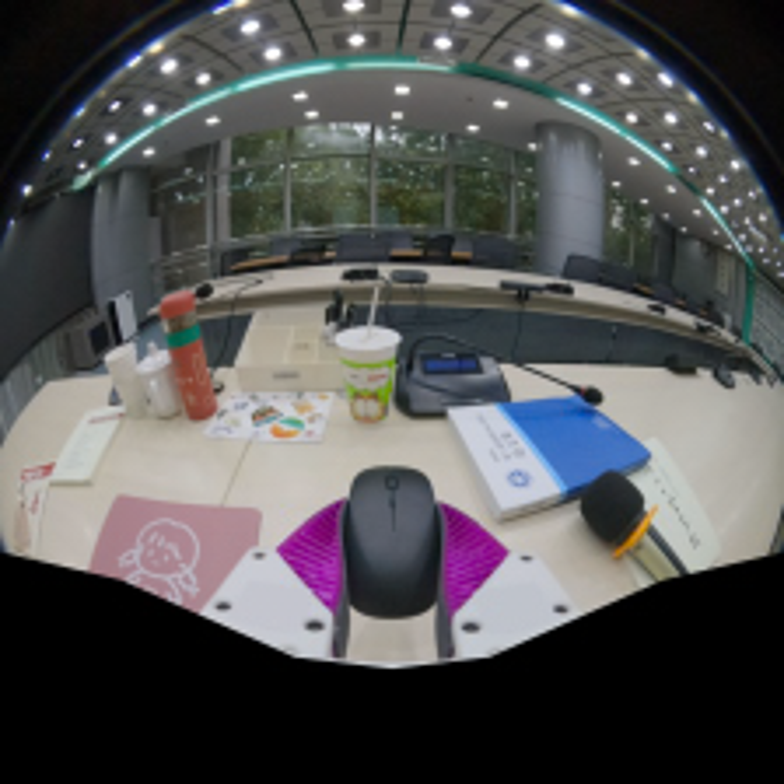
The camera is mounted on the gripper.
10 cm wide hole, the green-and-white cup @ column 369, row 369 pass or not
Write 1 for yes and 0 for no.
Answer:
1
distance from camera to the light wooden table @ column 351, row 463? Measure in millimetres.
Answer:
Around 398 mm.
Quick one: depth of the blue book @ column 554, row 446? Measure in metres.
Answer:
Estimated at 0.385 m.
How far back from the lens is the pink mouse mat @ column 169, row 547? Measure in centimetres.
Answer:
24.4 cm from the camera.
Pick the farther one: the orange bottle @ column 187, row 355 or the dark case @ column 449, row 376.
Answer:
The dark case is more distant.
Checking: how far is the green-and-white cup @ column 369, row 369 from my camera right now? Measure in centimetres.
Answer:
Looks like 41.4 cm.
